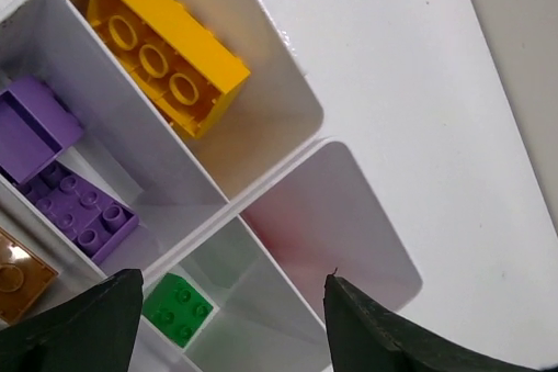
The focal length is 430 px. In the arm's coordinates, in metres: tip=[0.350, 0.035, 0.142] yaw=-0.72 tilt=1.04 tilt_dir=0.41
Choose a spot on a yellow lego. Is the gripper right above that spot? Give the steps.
Yellow lego: pixel (175, 60)
Where the gripper would land: (109, 265)
Gap right in the image: about -0.009 m, ignoring height (the point only appears right of the landing spot because of the viewpoint)
Gap up in the image: about 0.084 m
Image right, in the arm's axes = (cos(yaw), sin(yaw)) = (cos(-0.72), sin(-0.72)) = (0.752, -0.659)
Image up, in the arm's axes = (-sin(yaw), cos(yaw)) = (0.659, 0.752)
Move = gap right * image right + gap up * image up = -0.009 * (0.752, -0.659) + 0.084 * (0.659, 0.752) = (0.049, 0.069) m
Goal = tip + move = (0.350, 0.035) + (0.049, 0.069) = (0.399, 0.104) m
Distance to move = sqrt(0.049^2 + 0.069^2) = 0.085 m
Lined up (within 0.02 m)? 0.085 >= 0.02, so no
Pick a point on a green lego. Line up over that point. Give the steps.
Green lego: pixel (173, 307)
Where the gripper would land: (109, 265)
Gap right in the image: about 0.030 m
Gap up in the image: about -0.024 m
Image right, in the arm's axes = (cos(yaw), sin(yaw)) = (cos(-0.72), sin(-0.72)) = (0.752, -0.659)
Image up, in the arm's axes = (-sin(yaw), cos(yaw)) = (0.659, 0.752)
Move = gap right * image right + gap up * image up = 0.030 * (0.752, -0.659) + (-0.024) * (0.659, 0.752) = (0.007, -0.038) m
Goal = tip + move = (0.350, 0.035) + (0.007, -0.038) = (0.357, -0.003) m
Distance to move = sqrt(0.007^2 + (-0.038)^2) = 0.039 m
Already lined up (within 0.02 m)? 0.039 >= 0.02, so no
